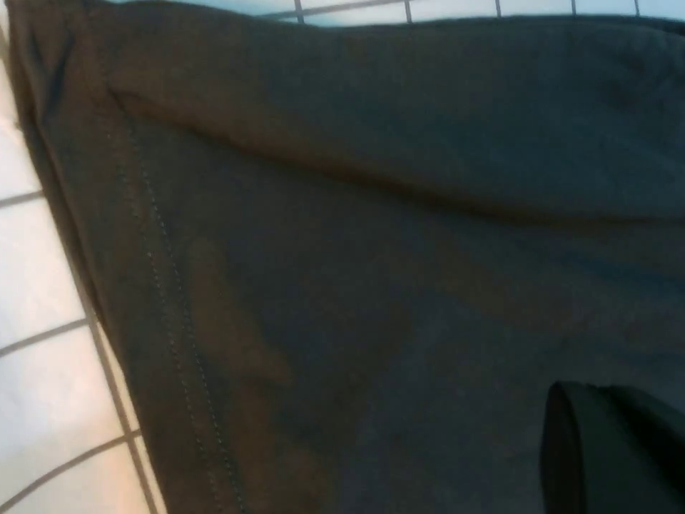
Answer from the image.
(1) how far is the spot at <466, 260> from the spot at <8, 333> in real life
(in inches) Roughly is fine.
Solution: 6 in
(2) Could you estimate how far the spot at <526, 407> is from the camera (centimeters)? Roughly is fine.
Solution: 26 cm
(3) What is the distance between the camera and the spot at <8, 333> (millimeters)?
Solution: 176 mm
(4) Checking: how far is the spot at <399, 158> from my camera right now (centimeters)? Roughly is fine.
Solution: 24 cm
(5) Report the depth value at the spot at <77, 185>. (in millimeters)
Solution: 181 mm
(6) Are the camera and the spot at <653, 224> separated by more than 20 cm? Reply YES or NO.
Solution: YES
